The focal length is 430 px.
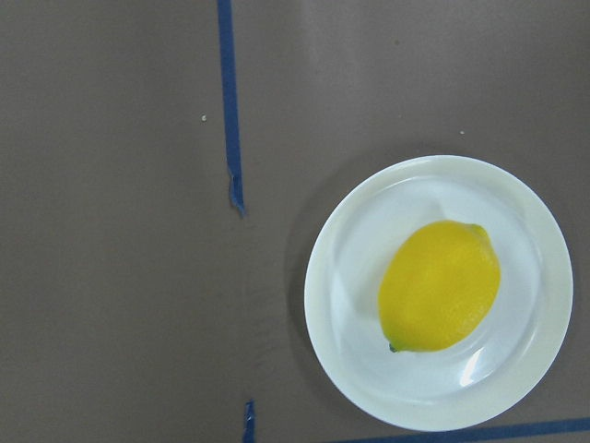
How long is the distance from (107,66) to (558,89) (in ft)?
1.048

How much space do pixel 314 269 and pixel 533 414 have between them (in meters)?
0.198

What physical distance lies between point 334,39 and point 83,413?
0.316m

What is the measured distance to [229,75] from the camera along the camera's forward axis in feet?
0.976

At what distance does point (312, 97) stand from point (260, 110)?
0.122 feet

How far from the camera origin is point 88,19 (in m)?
0.292

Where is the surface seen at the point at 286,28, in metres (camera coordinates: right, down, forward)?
(-0.006, -0.136, 0.298)

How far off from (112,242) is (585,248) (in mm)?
341

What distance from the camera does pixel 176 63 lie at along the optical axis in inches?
11.63

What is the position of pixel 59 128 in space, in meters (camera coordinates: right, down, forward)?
(-0.162, -0.065, 0.293)

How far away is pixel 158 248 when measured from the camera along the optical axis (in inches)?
11.76

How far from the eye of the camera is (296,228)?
30.2cm

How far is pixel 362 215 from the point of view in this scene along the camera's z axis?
0.295 meters

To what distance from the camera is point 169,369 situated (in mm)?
302

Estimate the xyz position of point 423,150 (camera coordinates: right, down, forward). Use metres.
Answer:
(0.092, -0.052, 0.305)

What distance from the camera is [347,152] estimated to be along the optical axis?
302 millimetres

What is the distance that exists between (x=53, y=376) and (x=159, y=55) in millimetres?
235

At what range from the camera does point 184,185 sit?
0.978 feet

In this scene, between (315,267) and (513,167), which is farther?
(513,167)
